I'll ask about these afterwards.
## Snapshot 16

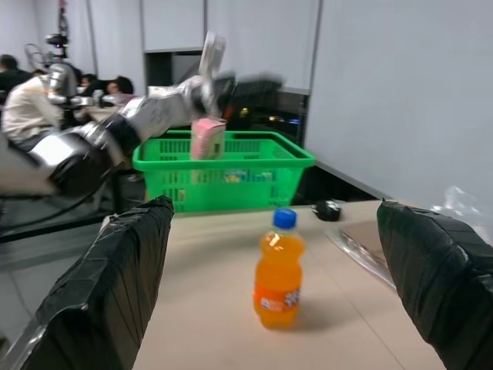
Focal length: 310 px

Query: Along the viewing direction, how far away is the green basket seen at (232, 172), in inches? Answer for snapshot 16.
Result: about 27.5 inches
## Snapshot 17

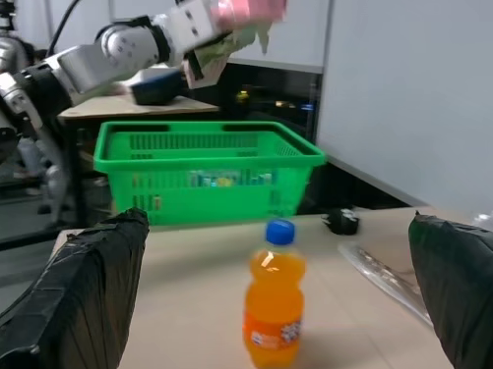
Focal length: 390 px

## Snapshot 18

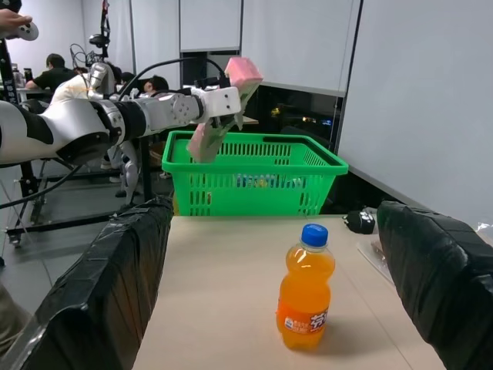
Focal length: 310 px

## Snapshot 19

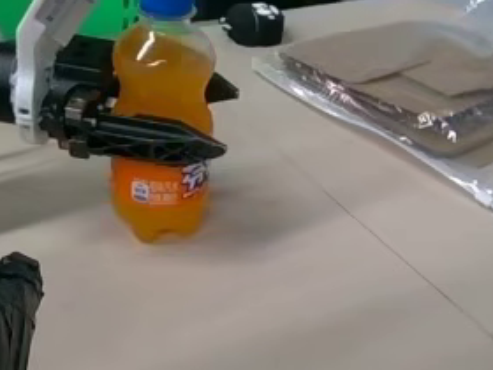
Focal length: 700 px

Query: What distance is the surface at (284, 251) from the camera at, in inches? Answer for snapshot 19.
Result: about 16.5 inches
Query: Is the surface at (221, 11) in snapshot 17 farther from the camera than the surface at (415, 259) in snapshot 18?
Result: yes
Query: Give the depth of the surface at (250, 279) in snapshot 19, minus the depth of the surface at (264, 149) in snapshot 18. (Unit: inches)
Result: -19.6 inches
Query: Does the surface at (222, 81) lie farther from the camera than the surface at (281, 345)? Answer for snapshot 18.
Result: yes
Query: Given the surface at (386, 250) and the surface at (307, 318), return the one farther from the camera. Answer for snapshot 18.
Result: the surface at (307, 318)
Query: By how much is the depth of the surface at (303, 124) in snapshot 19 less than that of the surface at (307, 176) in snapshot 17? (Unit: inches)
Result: 6.8 inches
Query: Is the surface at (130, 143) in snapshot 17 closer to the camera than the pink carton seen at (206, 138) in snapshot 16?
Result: no
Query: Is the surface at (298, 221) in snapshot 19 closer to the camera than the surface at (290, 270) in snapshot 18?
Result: no
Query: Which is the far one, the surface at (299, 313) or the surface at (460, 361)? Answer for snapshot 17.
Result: the surface at (299, 313)
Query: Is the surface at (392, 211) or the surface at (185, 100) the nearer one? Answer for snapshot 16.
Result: the surface at (392, 211)
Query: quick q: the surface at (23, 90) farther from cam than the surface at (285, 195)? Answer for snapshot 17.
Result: no
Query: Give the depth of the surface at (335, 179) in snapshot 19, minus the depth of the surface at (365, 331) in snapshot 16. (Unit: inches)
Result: 4.4 inches
